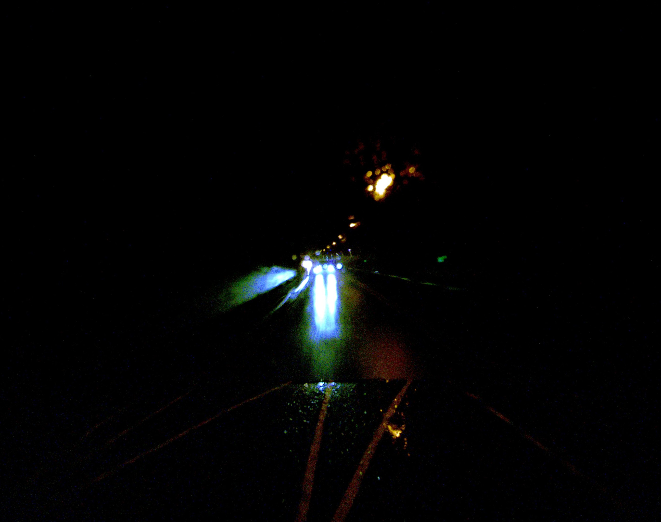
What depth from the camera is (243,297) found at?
809 cm

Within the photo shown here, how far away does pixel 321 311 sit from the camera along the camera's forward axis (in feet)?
25.6

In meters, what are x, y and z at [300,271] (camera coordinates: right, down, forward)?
(-3.82, 0.97, 28.08)

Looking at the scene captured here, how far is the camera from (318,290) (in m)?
13.5

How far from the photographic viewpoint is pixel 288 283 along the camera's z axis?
54.3 ft

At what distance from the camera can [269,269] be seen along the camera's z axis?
40.8ft

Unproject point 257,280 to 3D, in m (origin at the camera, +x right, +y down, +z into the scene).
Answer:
(-3.23, 0.72, 10.13)

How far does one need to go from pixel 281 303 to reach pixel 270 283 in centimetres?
361

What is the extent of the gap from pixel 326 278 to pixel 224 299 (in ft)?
72.2

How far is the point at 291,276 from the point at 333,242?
24084mm

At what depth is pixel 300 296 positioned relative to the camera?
11.4 metres

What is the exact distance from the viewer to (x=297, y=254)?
27.4m

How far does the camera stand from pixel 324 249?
6997cm

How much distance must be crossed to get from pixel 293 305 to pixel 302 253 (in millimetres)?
27392

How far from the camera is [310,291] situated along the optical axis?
1313 centimetres

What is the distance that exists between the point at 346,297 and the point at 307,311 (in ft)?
9.33

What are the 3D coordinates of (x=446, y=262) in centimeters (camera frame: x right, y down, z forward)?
(712, -7, 1442)
